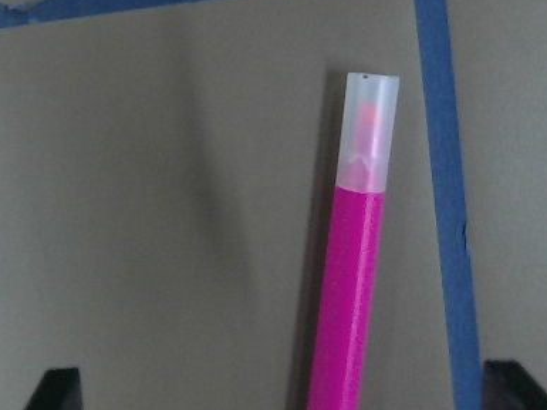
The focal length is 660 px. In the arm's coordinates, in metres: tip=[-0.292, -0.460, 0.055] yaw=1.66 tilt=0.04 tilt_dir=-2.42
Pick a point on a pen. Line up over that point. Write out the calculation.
Pen: at (370, 108)
Where the gripper would land: (270, 308)
Error right in the image ≈ 0.030 m
Error up in the image ≈ 0.066 m
Image right, in the arm's axes = (cos(yaw), sin(yaw)) = (cos(1.66), sin(1.66)) = (-0.089, 0.996)
Image up, in the arm's axes = (-sin(yaw), cos(yaw)) = (-0.996, -0.089)
Move = error right × image right + error up × image up = 0.030 × (-0.089, 0.996) + 0.066 × (-0.996, -0.089) = (-0.068, 0.024) m
Target = tip + move = (-0.292, -0.460) + (-0.068, 0.024) = (-0.360, -0.436) m
Length of the move = √((-0.068)² + 0.024²) = 0.072 m
Lined up to begin with (within 0.02 m)? 0.072 ≥ 0.02, so no
